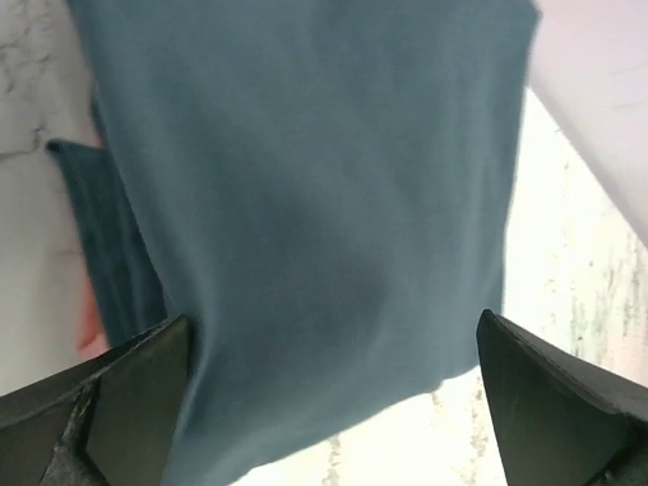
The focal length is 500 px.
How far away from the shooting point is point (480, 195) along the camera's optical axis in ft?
0.89

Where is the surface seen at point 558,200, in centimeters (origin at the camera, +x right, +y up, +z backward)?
(22.5, 4.0, -47.5)

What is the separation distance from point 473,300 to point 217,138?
17.0cm

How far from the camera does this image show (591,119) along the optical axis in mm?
461

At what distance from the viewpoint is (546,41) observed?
38.8 cm

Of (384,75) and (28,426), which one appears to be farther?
(384,75)

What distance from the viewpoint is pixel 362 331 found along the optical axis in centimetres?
20.7

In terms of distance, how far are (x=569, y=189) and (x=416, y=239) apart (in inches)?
12.98

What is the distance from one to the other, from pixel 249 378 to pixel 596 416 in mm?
127

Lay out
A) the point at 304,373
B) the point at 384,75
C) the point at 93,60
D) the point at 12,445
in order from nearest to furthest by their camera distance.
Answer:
the point at 12,445
the point at 93,60
the point at 304,373
the point at 384,75

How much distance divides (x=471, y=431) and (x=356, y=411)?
18.5cm

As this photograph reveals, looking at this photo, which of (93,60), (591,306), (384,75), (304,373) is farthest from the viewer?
(591,306)

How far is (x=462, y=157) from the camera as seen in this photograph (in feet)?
0.84

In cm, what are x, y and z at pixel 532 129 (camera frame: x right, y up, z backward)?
(18.3, 9.9, -43.6)

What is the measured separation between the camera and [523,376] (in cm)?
11.0

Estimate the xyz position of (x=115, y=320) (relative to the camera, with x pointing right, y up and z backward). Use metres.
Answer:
(-0.079, -0.030, -0.190)

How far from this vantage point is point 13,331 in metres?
0.17

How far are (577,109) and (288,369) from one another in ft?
1.31

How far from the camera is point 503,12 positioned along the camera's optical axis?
0.27 m

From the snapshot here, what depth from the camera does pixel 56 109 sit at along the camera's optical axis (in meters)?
0.18

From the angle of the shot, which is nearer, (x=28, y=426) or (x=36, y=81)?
(x=28, y=426)

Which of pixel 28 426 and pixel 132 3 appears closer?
pixel 28 426
